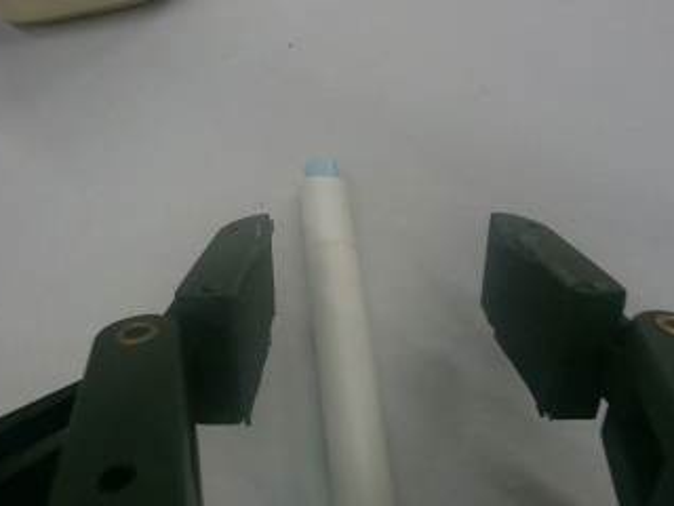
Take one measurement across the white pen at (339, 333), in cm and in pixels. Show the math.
Actual size ≈ 1.3 cm
Edges: (315, 337), (369, 330)
Apparent size = sqrt((369 - 315)^2 + (337 - 330)^2) = 54 px
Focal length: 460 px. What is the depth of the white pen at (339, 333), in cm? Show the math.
Distance from the camera = focal length * actual size / apparent size = 460 * 1.3 / 54 = 11.1 cm
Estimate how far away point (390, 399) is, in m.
0.108
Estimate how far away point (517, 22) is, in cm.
16.6
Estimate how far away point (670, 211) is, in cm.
12.9
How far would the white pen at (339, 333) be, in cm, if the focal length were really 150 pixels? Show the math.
Distance from the camera = focal length * actual size / apparent size = 150 * 1.3 / 54 = 3.6 cm
